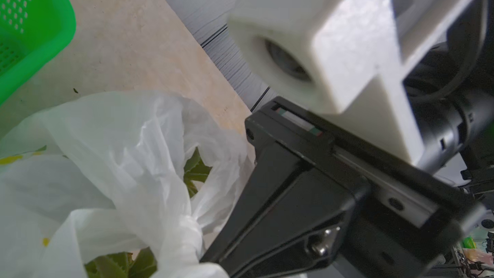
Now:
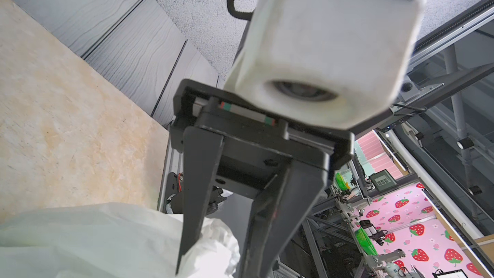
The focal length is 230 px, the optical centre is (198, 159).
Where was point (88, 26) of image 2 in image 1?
[212, 16]
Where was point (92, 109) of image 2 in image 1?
[200, 93]
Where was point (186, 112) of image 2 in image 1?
moved
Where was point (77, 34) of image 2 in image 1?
[202, 22]
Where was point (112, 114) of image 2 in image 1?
[216, 101]
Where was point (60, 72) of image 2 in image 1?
[181, 55]
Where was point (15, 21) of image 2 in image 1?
[156, 7]
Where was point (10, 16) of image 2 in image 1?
[154, 2]
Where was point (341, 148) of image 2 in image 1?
moved
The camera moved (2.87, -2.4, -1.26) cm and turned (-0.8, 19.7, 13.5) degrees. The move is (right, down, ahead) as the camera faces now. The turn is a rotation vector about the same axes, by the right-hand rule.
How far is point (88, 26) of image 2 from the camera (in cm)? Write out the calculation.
In image 1: (212, 16)
Lens distortion: small, but non-square pixels can throw off triangulation
Estimated depth ~ 57.3 cm
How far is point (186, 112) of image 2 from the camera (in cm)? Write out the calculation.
In image 1: it moved, so can't triangulate
Estimated depth ~ 13.2 cm
